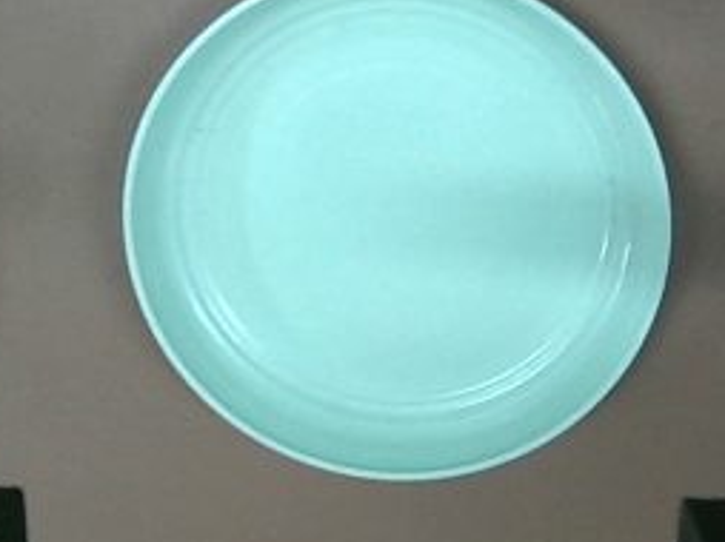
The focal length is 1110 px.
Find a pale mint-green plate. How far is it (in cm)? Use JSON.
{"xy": [398, 192], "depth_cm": 41.9}
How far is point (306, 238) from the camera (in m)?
0.425
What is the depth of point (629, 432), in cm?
44.3
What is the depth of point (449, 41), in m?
0.401
